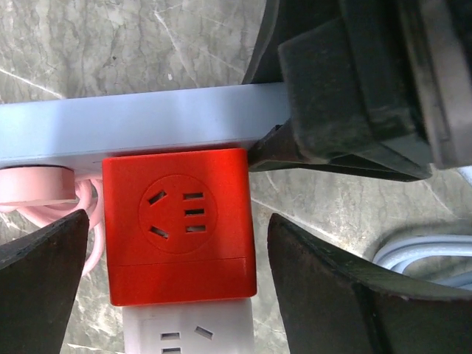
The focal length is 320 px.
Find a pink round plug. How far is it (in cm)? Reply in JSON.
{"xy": [38, 186], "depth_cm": 13.3}
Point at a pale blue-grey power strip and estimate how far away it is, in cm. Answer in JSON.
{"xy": [66, 133], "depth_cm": 13.2}
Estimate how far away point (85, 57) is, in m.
0.231
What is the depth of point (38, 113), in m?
0.134
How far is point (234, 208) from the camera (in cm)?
12.2
